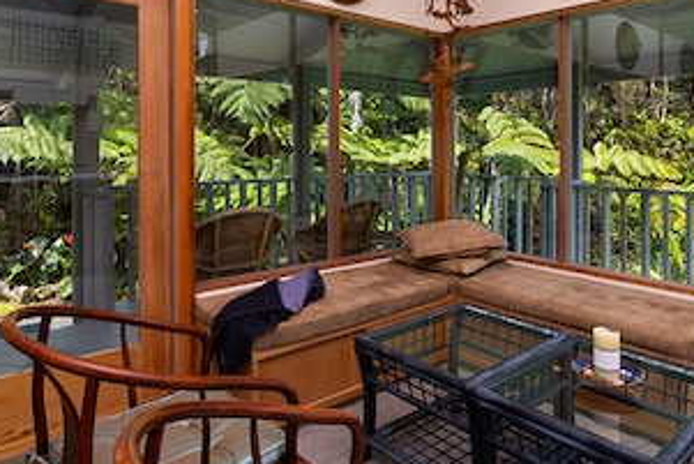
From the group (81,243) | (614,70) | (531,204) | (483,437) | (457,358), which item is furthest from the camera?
(531,204)

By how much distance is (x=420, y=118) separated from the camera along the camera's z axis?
380 cm

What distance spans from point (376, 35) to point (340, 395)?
2284 millimetres

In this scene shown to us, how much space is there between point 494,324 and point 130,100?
2.02m

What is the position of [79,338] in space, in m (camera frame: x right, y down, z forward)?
(-1.23, 0.45, 2.69)

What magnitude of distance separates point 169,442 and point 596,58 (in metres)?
3.16

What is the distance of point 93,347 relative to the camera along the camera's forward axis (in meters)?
2.74

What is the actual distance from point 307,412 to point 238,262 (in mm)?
1889

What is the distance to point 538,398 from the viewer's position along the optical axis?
1.89 m

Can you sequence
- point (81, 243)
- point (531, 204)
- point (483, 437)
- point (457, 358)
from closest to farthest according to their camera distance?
1. point (483, 437)
2. point (457, 358)
3. point (81, 243)
4. point (531, 204)

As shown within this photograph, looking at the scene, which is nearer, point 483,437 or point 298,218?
point 483,437

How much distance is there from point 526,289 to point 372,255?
113 cm

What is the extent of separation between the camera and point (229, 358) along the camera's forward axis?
2512 mm

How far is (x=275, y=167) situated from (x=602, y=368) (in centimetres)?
207

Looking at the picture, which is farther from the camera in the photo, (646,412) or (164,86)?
(164,86)

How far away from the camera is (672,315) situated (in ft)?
8.07

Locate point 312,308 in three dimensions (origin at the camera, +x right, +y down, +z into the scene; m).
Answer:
(-0.15, 0.34, 2.68)

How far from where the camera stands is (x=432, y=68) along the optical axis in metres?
3.71

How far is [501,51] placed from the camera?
3536 millimetres

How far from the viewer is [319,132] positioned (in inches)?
130

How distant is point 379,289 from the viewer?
2982 mm

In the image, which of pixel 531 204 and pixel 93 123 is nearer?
pixel 93 123

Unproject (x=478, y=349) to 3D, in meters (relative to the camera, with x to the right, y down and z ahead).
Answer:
(0.56, 0.46, 2.20)
